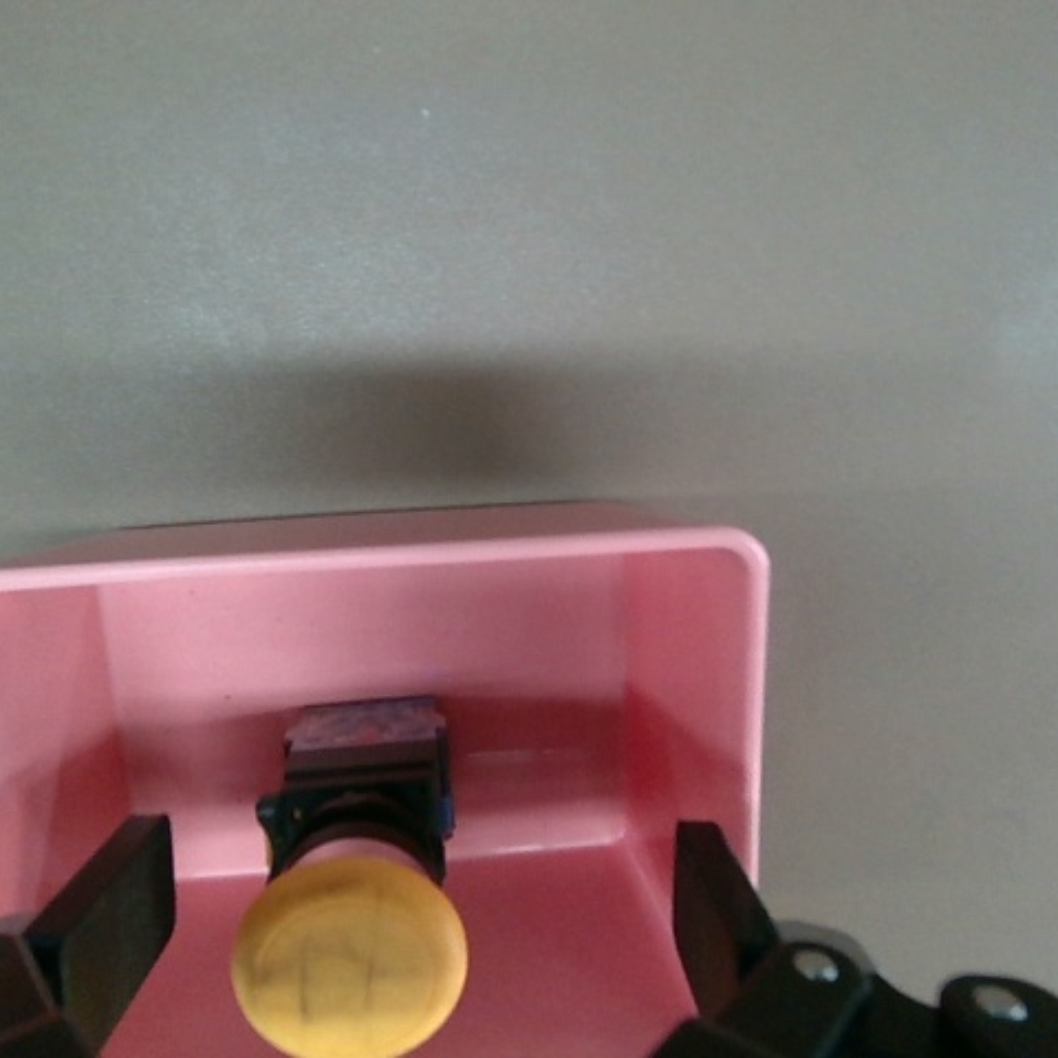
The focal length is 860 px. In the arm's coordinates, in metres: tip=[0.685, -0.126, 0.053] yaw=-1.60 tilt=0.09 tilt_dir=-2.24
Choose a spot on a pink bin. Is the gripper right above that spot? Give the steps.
Pink bin: pixel (82, 684)
Where the gripper would land: (432, 842)
Offset right in the image ~ -0.077 m
Offset up in the image ~ 0.022 m
Image right, in the arm's axes = (cos(yaw), sin(yaw)) = (cos(-1.60), sin(-1.60)) = (-0.029, -1.000)
Image up, in the arm's axes = (-sin(yaw), cos(yaw)) = (1.000, -0.029)
Move = offset right * image right + offset up * image up = -0.077 * (-0.029, -1.000) + 0.022 * (1.000, -0.029) = (0.024, 0.076) m
Goal = tip + move = (0.685, -0.126) + (0.024, 0.076) = (0.709, -0.050) m
Distance to move = sqrt(0.024**2 + 0.076**2) = 0.080 m
Lined up (within 0.02 m)? 0.080 >= 0.02, so no
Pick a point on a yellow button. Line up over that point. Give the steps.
Yellow button: pixel (353, 946)
Where the gripper would land: (432, 842)
Offset right in the image ~ -0.013 m
Offset up in the image ~ -0.002 m
Image right, in the arm's axes = (cos(yaw), sin(yaw)) = (cos(-1.60), sin(-1.60)) = (-0.029, -1.000)
Image up, in the arm's axes = (-sin(yaw), cos(yaw)) = (1.000, -0.029)
Move = offset right * image right + offset up * image up = -0.013 * (-0.029, -1.000) + (-0.002) * (1.000, -0.029) = (-0.002, 0.013) m
Goal = tip + move = (0.685, -0.126) + (-0.002, 0.013) = (0.683, -0.113) m
Distance to move = sqrt((-0.002)**2 + 0.013**2) = 0.013 m
Lined up already (within 0.02 m)? 0.013 < 0.02, so yes
